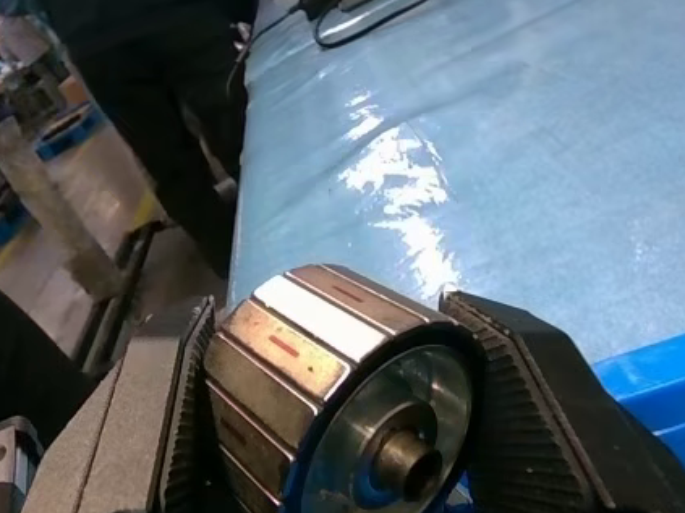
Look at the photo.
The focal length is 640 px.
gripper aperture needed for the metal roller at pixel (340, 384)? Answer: 32 mm
